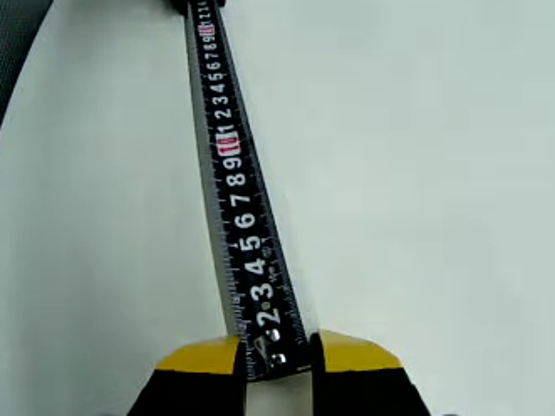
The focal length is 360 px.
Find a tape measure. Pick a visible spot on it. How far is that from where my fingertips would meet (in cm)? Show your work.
Where the fingertips would meet: at (280, 333), depth ≈ 12.5 cm
Tape measure: at (248, 257), depth ≈ 13.6 cm
Ahead = object depth − fingertip depth = 13.6 − 12.5 = 1.1 cm
Right of the fingertips ≈ -1.2 cm
Down from the fingertips ≈ -2.8 cm
Total distance = √(ahead² + right² + down²) = √(1.1² + (-1.2)² + (-2.8)²) = 3.2 cm
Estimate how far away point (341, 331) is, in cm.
13.0
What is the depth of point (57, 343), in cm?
12.6
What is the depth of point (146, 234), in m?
0.155
